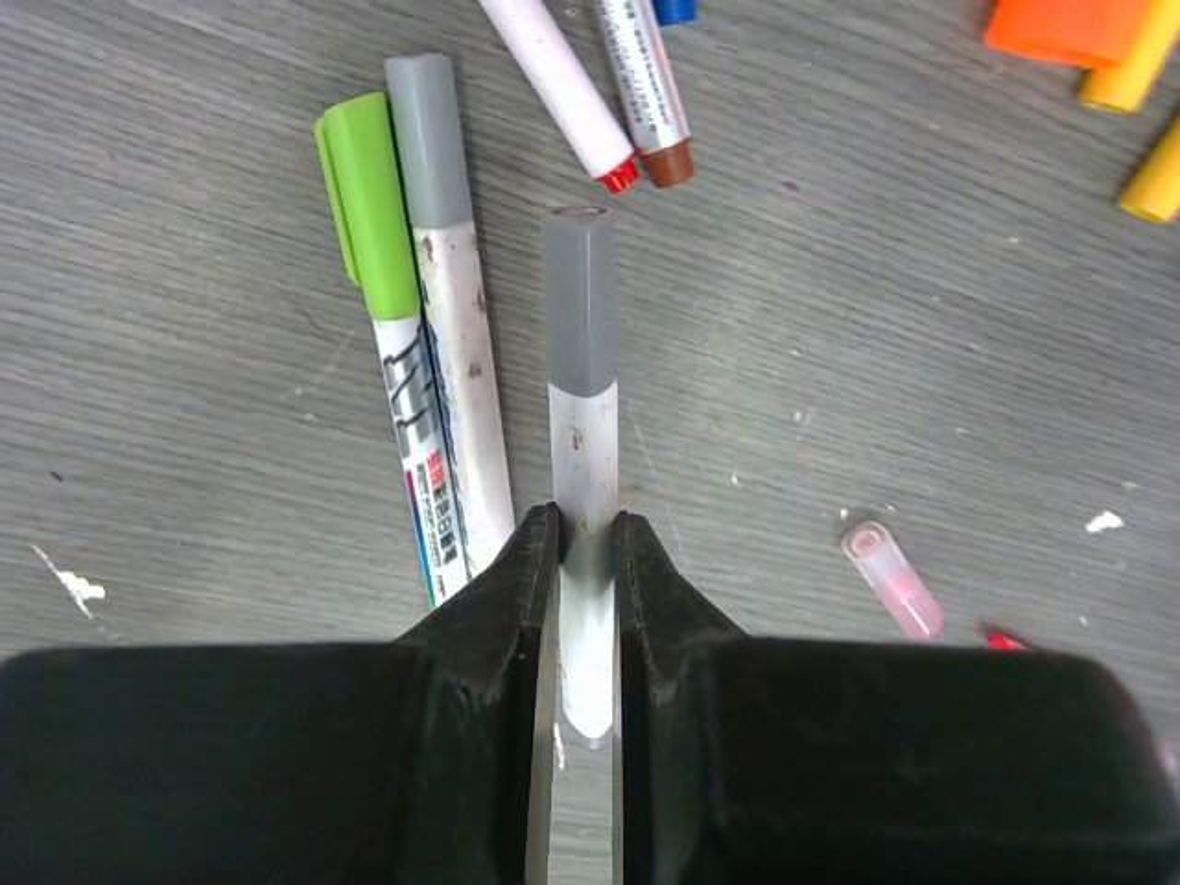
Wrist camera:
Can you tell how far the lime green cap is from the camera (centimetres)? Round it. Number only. 13
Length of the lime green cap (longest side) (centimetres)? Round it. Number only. 4
